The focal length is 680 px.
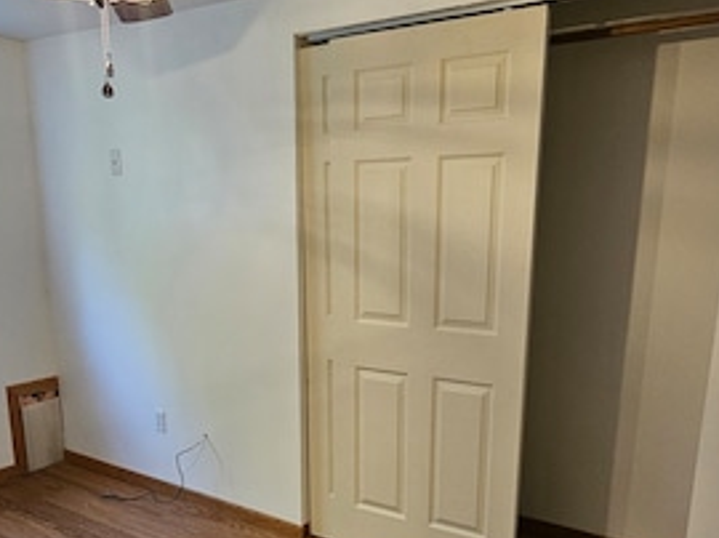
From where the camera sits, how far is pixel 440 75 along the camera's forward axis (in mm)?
2447

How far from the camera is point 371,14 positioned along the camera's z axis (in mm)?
2570

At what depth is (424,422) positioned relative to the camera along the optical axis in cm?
254

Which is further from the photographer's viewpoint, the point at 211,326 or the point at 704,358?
the point at 211,326

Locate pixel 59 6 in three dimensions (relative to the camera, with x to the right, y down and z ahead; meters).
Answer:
(-1.24, -1.03, 3.02)

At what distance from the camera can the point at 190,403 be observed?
321 cm

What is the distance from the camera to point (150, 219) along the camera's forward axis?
327 cm

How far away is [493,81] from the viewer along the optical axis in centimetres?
235

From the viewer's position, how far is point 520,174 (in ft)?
7.56

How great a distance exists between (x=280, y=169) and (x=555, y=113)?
1.11 metres

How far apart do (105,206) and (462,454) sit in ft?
7.09

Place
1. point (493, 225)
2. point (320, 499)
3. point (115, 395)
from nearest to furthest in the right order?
point (493, 225) → point (320, 499) → point (115, 395)

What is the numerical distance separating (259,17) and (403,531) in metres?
2.10

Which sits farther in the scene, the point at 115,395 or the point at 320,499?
the point at 115,395

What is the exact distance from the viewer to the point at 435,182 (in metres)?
2.47

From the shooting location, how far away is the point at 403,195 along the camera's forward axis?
2.54 m

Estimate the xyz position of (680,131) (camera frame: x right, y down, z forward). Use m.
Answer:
(1.16, -0.46, 2.62)

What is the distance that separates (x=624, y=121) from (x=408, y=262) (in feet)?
3.23

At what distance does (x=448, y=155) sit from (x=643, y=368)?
1.17 metres

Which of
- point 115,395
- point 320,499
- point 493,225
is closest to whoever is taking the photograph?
point 493,225

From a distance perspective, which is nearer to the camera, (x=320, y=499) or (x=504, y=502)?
(x=504, y=502)

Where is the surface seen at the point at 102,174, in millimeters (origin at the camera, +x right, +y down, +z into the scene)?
(-1269, -423, 3442)

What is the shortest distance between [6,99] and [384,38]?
7.13 ft
